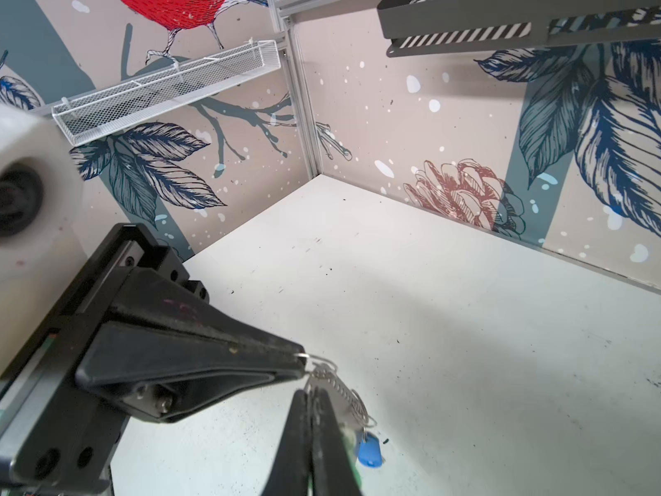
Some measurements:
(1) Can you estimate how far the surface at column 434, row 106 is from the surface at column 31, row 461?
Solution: 657 mm
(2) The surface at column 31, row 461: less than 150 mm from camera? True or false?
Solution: true
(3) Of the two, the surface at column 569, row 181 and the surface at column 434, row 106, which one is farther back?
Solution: the surface at column 434, row 106
